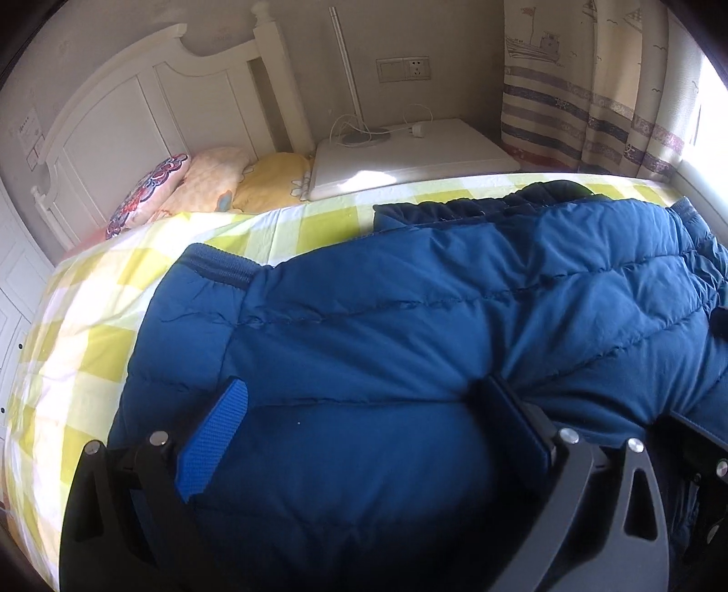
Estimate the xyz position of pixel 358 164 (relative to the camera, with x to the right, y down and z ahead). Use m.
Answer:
(-0.010, -0.339, 0.642)

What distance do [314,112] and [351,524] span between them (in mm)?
963

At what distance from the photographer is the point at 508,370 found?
10.3 cm

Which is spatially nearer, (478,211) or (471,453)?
(471,453)

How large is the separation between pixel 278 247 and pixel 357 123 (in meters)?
0.72

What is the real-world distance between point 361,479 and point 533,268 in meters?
0.12

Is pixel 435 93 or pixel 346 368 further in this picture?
pixel 435 93

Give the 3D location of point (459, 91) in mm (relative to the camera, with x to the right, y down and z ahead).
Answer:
(326, -703, 709)

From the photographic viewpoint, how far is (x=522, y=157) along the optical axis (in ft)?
1.97

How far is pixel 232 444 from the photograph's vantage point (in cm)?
9.6

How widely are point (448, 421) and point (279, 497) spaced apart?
0.228 ft

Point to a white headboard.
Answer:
(137, 109)

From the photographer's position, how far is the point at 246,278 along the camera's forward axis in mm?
163

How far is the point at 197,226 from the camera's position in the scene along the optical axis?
0.29 m

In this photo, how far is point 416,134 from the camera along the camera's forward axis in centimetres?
69.3

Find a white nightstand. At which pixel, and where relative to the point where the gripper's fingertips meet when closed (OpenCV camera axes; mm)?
[410,157], offset (117, -384, 488)

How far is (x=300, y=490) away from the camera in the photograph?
0.267 feet

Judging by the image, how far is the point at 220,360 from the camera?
0.12 metres

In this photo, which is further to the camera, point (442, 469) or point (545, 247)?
point (545, 247)
